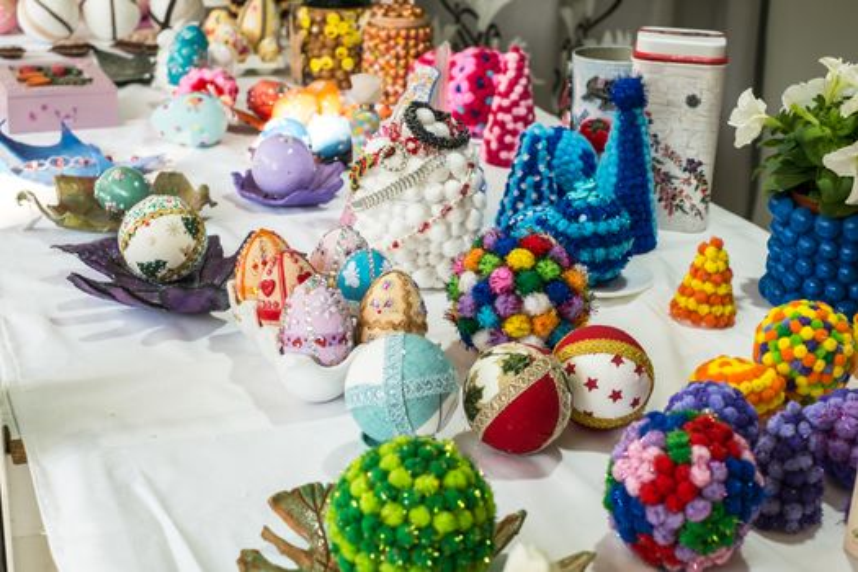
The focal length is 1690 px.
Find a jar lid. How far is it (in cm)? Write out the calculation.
Position in the image: (682, 46)
Endpoints: (636, 43), (726, 48)
Size in the image = sqrt((726 - 636)^2 + (48 - 43)^2) = 90 px
Physical size: about 8.1 cm
Distance from the camera = focal length * physical size / size in the image = 1690 * 8.1 / 90 = 152.1 cm
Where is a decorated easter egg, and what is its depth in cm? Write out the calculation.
Position in the image: (401, 388)
Endpoints: (345, 394), (456, 379)
Size in the image = sqrt((456 - 345)^2 + (394 - 379)^2) = 112 px
Physical size: about 7.7 cm
Distance from the camera = focal length * physical size / size in the image = 1690 * 7.7 / 112 = 116.2 cm
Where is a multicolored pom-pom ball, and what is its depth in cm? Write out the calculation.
Position in the image: (517, 291)
Endpoints: (446, 291), (589, 291)
Size in the image = 589 - 446 = 143 px
Physical size: about 10.5 cm
Distance from the camera = focal length * physical size / size in the image = 1690 * 10.5 / 143 = 124.1 cm
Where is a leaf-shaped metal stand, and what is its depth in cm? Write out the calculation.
Position in the image: (93, 214)
Endpoints: (18, 203), (208, 190)
Size in the image = sqrt((208 - 18)^2 + (203 - 190)^2) = 190 px
Physical size: about 17.5 cm
Distance from the camera = focal length * physical size / size in the image = 1690 * 17.5 / 190 = 155.7 cm
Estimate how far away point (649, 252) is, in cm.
152.8
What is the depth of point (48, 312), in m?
1.373
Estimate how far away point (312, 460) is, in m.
1.173
